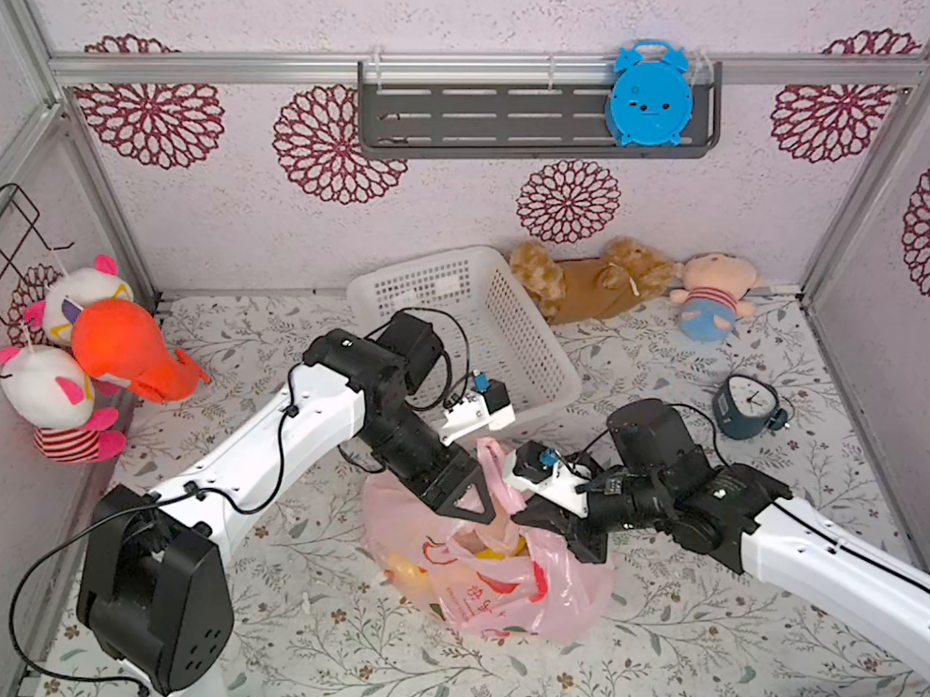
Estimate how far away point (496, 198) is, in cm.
114.2
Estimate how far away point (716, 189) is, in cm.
112.3
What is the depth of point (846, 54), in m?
0.954
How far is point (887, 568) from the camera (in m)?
0.498
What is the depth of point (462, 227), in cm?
118.2
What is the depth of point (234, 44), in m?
0.935
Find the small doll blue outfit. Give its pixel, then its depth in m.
(713, 295), 1.142 m
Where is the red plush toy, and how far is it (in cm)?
(129, 343), 88.8 cm
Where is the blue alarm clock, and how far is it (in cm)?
(650, 88), 91.7 cm
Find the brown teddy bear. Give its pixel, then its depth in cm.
(616, 283), 109.1 cm
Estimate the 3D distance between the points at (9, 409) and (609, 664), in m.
0.795
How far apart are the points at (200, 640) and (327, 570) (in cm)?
44.5
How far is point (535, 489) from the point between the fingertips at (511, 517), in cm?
11.0
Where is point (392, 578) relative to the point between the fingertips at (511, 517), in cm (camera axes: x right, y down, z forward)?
-14.2, 10.6, 12.3
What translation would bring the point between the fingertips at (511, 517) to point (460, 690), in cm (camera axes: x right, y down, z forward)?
-5.7, 21.4, 4.5
